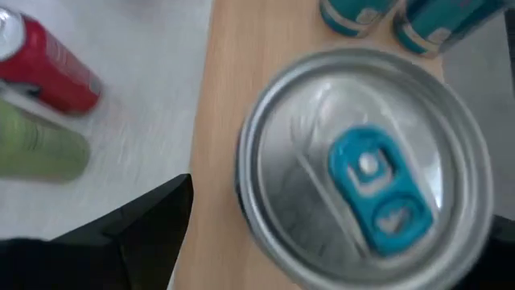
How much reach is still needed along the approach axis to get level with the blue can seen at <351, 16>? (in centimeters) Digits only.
11.6
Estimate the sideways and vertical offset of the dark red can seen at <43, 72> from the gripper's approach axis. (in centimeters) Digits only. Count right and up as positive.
(-20.1, 3.6)
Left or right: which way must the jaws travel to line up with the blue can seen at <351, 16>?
right
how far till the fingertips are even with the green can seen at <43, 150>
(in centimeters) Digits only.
12.1
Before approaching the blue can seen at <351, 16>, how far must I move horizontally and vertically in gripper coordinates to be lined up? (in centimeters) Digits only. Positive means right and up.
(5.9, 7.7)
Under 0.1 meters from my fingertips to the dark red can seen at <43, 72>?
No.
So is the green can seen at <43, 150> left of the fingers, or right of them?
left
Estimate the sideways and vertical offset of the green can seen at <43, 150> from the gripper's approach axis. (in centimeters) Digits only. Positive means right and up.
(-20.4, -3.1)
